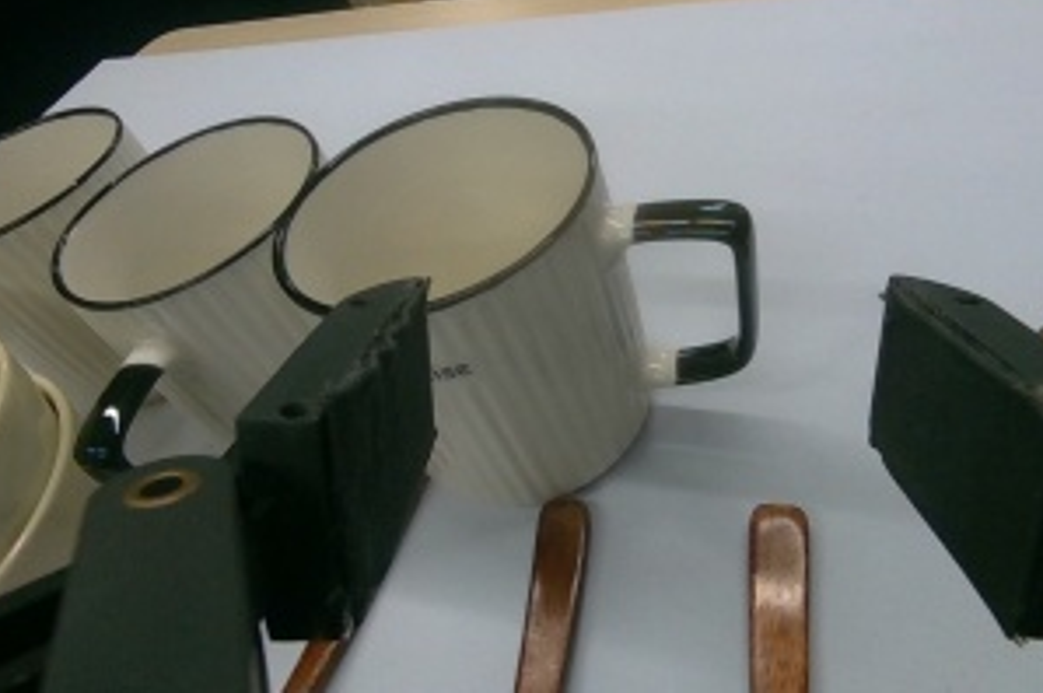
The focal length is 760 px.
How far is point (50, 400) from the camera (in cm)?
23.2
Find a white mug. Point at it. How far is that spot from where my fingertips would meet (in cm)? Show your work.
Where the fingertips would meet: pixel (644, 318), depth ≈ 11.2 cm
White mug: pixel (463, 201), depth ≈ 25.0 cm
Ahead = object depth - fingertip depth = 25.0 - 11.2 = 13.8 cm
Right of the fingertips ≈ -4.8 cm
Down from the fingertips ≈ -3.0 cm
Straight-line distance = √(ahead² + right² + down²) = √(13.8² + (-4.8)² + (-3.0)²) = 14.9 cm
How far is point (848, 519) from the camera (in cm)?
21.1
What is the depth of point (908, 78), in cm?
34.2
